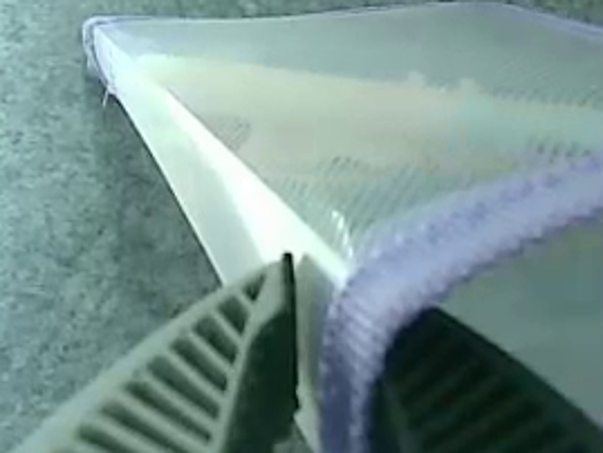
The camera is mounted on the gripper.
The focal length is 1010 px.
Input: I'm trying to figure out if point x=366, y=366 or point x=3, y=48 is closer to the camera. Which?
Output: point x=366, y=366
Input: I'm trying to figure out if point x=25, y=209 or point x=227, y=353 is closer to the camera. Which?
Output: point x=227, y=353
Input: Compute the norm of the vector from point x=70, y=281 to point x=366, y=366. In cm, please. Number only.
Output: 17.7
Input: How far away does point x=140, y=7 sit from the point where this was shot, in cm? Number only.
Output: 29.5
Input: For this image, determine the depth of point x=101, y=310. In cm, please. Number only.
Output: 27.8
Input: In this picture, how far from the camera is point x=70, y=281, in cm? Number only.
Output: 27.7
